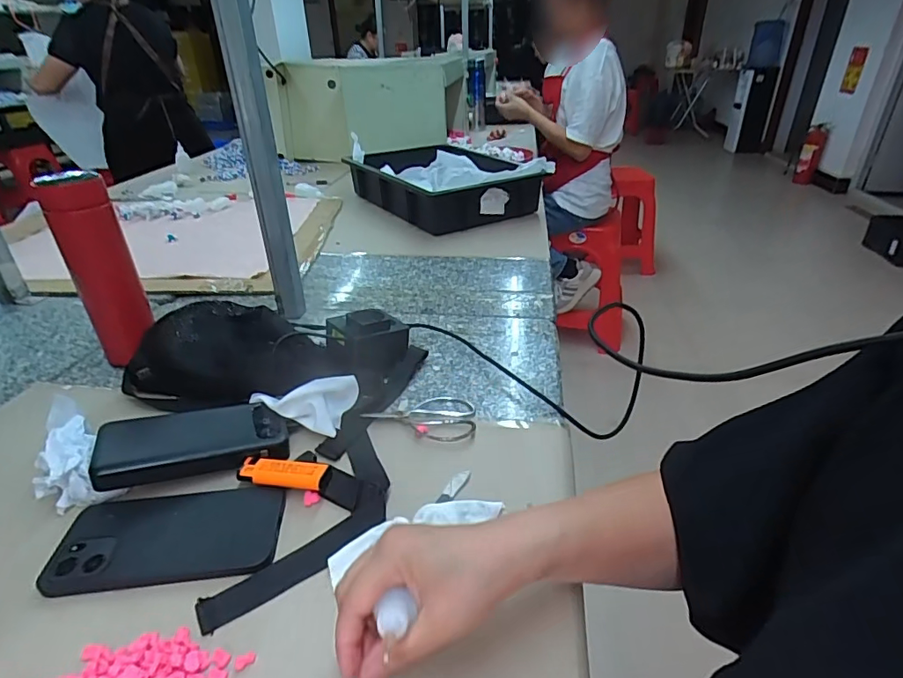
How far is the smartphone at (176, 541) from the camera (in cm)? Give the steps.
Edges: (52, 552), (281, 524)
Actual size across the view ≈ 18.0 cm
Apparent size = sqrt((281 - 52)^2 + (552 - 524)^2) = 231 px
Focal length ≈ 500 px
Depth = focal length * actual size / apparent size = 500 * 18.0 / 231 = 39.0 cm
